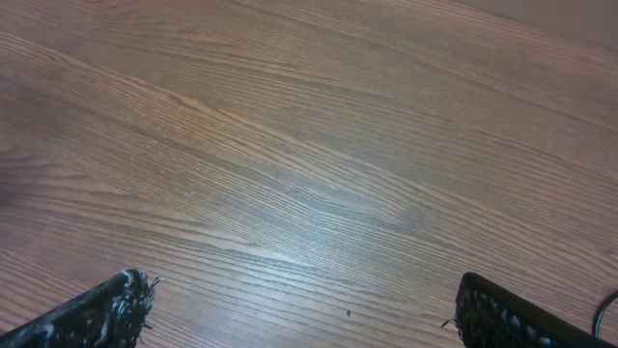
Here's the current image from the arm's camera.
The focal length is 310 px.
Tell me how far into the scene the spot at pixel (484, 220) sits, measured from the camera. 17.0 inches
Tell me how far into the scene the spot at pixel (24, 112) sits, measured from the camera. 17.9 inches
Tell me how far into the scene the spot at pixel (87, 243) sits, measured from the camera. 15.6 inches
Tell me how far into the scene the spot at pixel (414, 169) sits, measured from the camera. 17.9 inches
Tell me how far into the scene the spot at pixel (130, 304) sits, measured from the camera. 3.3 inches
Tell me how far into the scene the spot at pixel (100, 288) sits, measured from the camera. 3.0 inches
